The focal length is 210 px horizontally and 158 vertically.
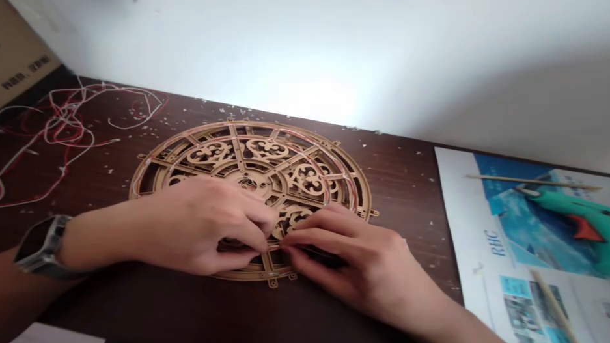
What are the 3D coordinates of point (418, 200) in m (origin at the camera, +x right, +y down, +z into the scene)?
(0.136, 0.051, 0.318)

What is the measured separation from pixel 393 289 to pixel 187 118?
34.3 centimetres

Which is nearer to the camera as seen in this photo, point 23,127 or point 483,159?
point 23,127

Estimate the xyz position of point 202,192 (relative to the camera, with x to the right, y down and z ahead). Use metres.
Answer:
(-0.069, 0.018, 0.129)

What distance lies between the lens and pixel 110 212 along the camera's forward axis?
116 mm

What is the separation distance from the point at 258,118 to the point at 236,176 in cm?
14.6

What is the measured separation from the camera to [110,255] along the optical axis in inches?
3.99

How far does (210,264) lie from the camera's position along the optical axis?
5.16 inches

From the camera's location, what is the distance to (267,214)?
0.551ft

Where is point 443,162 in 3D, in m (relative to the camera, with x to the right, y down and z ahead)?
(0.184, -0.011, 0.375)

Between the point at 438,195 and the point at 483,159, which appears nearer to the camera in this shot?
the point at 438,195

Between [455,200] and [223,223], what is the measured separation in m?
0.319

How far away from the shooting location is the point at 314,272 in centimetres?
17.2

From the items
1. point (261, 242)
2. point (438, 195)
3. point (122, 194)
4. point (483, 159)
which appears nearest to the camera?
point (261, 242)

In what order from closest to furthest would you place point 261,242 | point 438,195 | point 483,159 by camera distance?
1. point 261,242
2. point 438,195
3. point 483,159

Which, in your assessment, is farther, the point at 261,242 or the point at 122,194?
the point at 122,194

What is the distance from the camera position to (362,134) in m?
0.369

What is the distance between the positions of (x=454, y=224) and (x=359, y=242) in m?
0.198

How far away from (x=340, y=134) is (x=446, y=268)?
255mm

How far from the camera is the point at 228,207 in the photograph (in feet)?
0.403

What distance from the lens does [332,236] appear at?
0.169 meters

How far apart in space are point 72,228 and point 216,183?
4.41 inches

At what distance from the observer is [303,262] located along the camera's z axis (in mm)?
177
